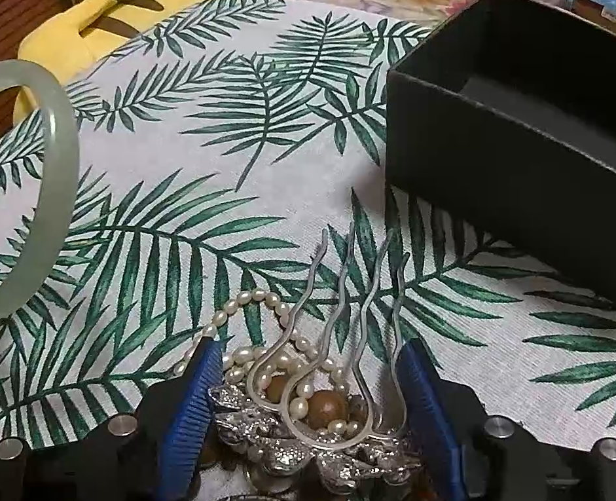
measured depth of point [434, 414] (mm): 83
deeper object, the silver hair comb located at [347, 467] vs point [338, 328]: point [338, 328]
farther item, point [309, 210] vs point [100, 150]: point [100, 150]
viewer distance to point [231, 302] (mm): 144
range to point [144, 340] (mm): 143
